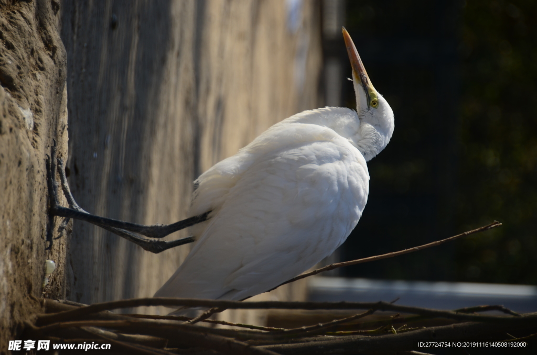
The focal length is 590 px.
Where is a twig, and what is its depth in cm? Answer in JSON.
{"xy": [388, 254], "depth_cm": 86.9}
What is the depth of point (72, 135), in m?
0.831
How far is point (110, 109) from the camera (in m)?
0.893
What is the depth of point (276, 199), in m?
0.897
